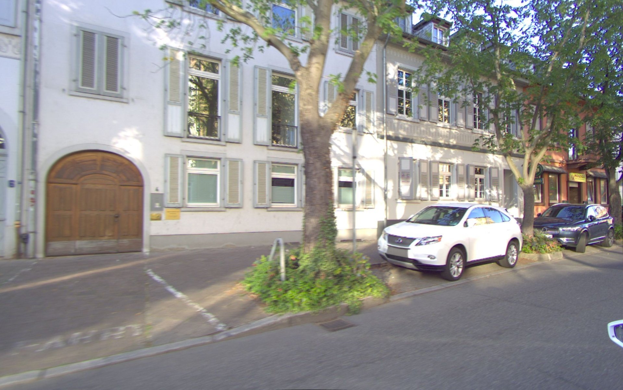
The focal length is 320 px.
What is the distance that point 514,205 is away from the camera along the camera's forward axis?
1817 cm

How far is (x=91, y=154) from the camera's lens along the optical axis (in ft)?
28.9

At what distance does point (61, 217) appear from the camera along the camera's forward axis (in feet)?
27.8

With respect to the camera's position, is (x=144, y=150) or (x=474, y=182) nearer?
(x=144, y=150)

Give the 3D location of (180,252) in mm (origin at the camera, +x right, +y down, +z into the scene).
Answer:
(-3736, 1470, 8935)

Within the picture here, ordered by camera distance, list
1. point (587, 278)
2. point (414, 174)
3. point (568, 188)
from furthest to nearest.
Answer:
point (568, 188), point (414, 174), point (587, 278)

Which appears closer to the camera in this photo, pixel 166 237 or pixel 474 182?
pixel 166 237

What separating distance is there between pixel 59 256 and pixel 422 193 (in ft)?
43.3

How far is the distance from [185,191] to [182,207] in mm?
567

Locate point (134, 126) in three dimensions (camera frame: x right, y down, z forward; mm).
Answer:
(-5145, -1943, 9179)

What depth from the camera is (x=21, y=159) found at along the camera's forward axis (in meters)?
7.97

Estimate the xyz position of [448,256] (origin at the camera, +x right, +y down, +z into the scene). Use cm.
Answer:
(309, 130, 732)

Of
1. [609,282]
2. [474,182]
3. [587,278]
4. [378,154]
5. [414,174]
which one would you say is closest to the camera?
[609,282]

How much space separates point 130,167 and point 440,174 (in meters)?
13.1

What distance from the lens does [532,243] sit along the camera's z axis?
10.5 meters

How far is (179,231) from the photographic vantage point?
9.70 m

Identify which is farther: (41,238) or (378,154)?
(378,154)

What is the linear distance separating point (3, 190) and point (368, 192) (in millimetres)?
11270

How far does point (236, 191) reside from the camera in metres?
10.5

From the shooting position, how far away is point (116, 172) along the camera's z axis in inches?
358

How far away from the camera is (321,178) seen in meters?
5.50

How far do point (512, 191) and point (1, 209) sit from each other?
21760mm

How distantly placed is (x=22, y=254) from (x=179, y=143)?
15.2 feet
